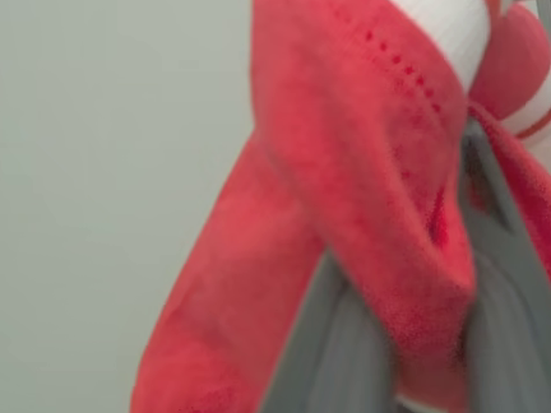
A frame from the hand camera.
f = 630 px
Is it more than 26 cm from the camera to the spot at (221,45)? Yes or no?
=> yes
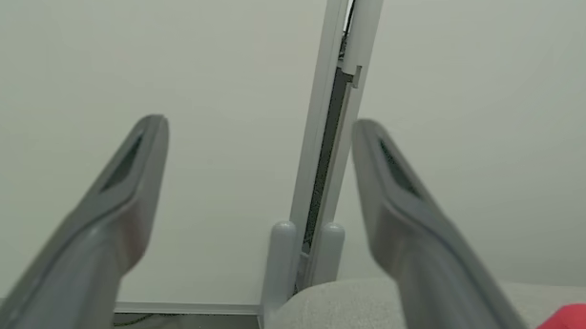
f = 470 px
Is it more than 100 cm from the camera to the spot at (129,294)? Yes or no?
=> no
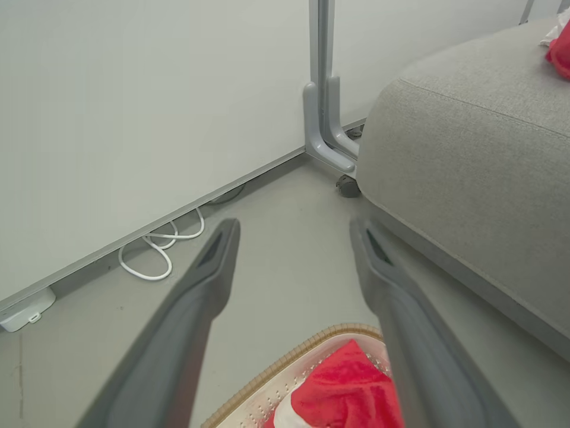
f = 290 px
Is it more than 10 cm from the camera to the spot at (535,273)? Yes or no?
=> yes
